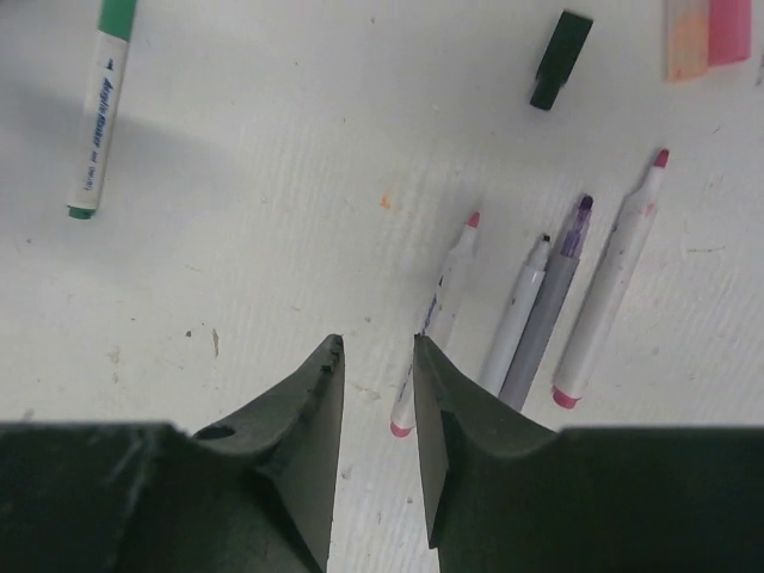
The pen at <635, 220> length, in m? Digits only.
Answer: 0.112
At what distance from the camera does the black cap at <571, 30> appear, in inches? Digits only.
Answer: 6.7
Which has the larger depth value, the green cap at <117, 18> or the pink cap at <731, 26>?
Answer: green cap
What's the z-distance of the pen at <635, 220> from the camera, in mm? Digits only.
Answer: 181
